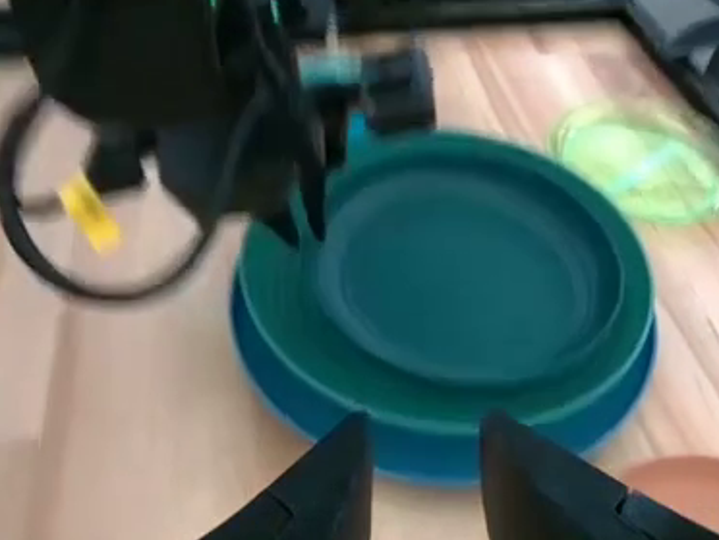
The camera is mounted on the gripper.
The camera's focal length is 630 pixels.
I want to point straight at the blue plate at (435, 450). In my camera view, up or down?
down
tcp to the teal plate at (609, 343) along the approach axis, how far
23.0 cm
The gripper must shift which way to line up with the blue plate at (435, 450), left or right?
right
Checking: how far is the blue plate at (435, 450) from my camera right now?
32.3 cm
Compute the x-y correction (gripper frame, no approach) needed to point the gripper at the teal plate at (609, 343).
12.2 cm right, 7.7 cm down
